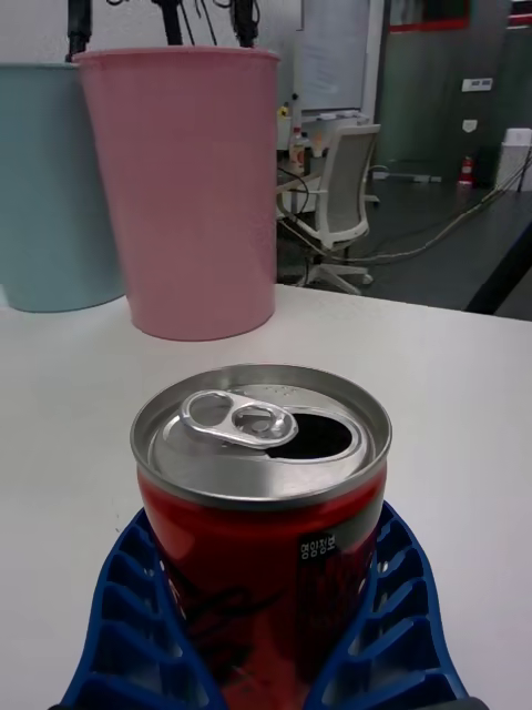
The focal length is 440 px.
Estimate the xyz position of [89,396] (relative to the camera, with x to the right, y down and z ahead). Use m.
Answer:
(-0.129, 0.028, 0.324)

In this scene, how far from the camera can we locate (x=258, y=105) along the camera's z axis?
1.056ft

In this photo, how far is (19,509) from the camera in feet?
0.762

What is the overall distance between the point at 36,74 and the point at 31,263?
0.165 metres

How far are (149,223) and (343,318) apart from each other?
0.202 meters

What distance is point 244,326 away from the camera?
15.90 inches

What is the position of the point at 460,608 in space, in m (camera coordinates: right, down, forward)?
(0.084, 0.106, 0.182)

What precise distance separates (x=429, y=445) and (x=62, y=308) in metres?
0.383

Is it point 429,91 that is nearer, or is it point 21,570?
point 21,570

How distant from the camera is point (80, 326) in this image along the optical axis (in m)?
0.428

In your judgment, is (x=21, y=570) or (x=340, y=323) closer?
(x=21, y=570)

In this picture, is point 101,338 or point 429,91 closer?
point 101,338

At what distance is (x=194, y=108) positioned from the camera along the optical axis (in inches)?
11.79

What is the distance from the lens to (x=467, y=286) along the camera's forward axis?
2.837 metres

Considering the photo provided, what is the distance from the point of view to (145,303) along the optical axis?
1.281 ft

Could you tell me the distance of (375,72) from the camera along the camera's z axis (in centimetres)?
589.5

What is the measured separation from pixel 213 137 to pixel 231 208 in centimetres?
5.3
